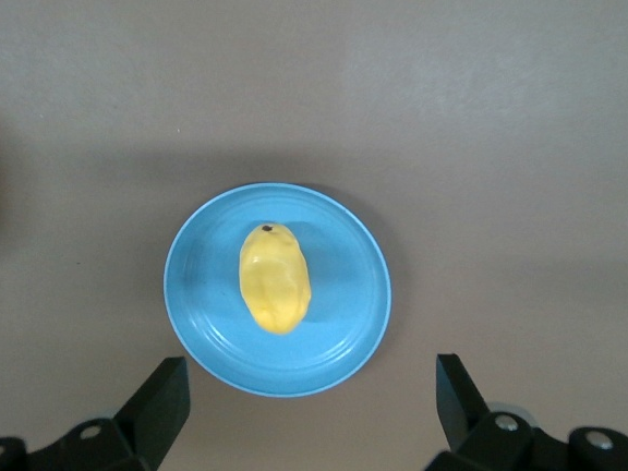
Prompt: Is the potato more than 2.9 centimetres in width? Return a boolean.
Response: true

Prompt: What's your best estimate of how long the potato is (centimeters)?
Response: around 9.0 centimetres

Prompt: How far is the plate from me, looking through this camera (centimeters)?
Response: around 37.2 centimetres

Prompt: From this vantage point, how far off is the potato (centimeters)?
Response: around 31.8 centimetres

